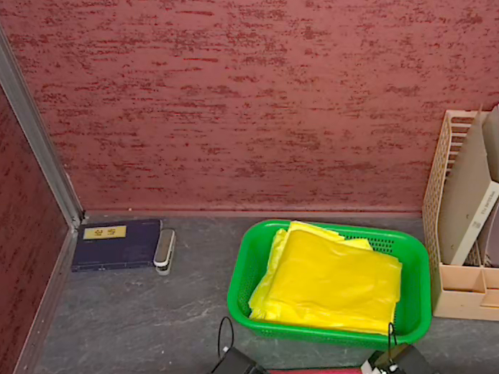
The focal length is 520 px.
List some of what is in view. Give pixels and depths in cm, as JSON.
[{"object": "plain yellow folded raincoat", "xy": [316, 276], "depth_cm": 102.0}, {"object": "green plastic basket", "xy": [399, 240], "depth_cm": 106.5}, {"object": "white binder folder", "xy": [464, 217], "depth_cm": 96.7}, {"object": "dark blue book", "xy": [118, 244], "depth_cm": 115.3}]
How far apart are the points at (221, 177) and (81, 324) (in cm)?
43.3
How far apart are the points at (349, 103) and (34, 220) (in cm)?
70.1
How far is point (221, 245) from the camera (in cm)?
117.9
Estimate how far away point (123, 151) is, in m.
1.13
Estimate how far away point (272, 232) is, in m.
1.08
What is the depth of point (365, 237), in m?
1.08
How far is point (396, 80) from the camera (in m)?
0.99
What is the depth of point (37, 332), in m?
1.08
